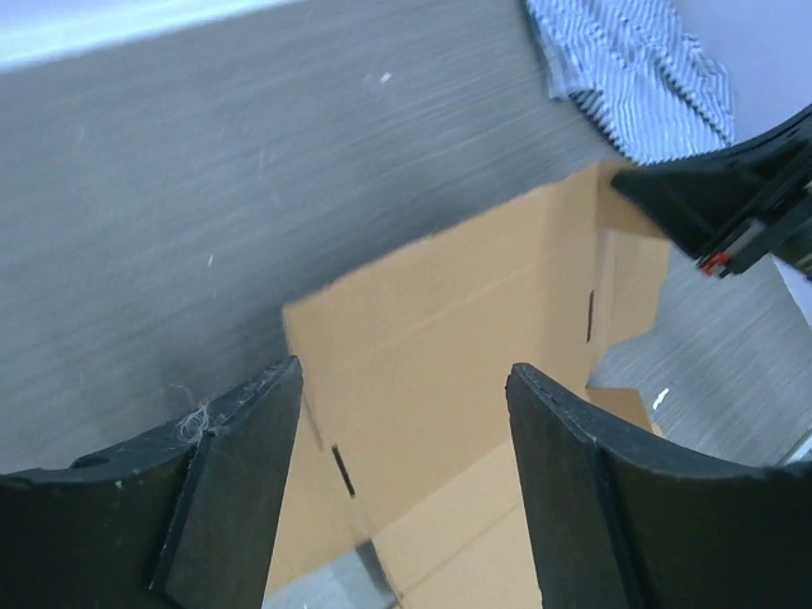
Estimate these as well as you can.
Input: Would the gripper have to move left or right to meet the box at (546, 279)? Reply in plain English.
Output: To reach the box at (546, 279), the hand has to go right.
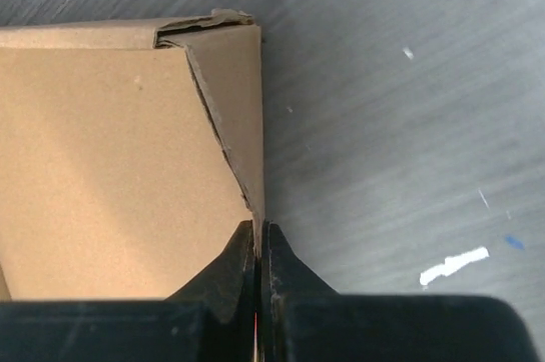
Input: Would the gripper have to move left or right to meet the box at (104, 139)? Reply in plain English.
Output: To reach the box at (104, 139), the hand has to go left.
